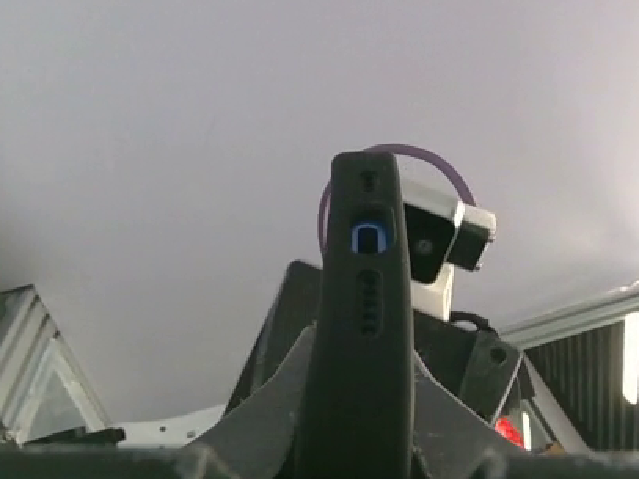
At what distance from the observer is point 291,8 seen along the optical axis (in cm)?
71.4

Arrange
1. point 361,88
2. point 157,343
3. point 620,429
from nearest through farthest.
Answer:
point 361,88 → point 157,343 → point 620,429

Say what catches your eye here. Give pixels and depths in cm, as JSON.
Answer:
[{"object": "case", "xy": [360, 305], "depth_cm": 8.7}]

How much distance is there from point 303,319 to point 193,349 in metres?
0.67

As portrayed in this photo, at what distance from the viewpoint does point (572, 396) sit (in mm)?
4488

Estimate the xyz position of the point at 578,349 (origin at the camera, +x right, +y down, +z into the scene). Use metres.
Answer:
(1.858, 0.788, 4.246)

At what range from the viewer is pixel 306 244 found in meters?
0.86

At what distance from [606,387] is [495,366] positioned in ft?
13.99

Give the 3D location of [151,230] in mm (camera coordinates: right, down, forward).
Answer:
(-217, -11, 815)

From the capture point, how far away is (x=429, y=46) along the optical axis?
75.5 cm

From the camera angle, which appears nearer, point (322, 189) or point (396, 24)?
point (396, 24)

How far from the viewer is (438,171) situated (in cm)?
83.4

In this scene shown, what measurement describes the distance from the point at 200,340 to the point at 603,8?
0.71m

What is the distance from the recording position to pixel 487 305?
3.120 ft

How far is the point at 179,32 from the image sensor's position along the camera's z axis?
2.329 feet

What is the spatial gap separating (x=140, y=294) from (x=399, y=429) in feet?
2.71

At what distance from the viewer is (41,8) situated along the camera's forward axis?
0.68 m

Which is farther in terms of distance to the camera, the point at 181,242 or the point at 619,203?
the point at 619,203
